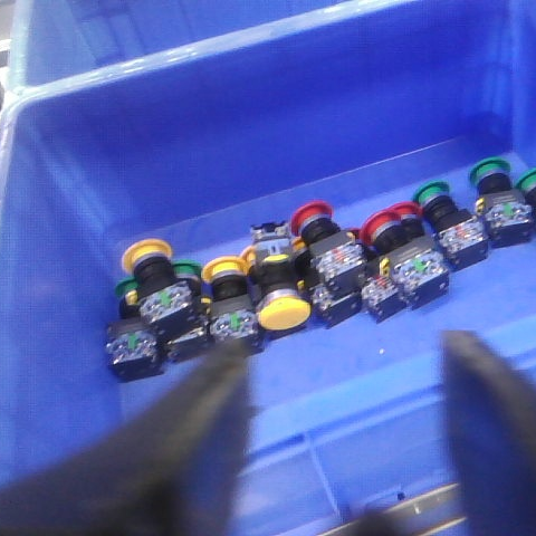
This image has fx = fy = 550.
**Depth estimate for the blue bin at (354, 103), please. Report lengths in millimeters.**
494 mm

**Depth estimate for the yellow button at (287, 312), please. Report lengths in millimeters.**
395 mm

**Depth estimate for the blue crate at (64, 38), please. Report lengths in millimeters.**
587 mm

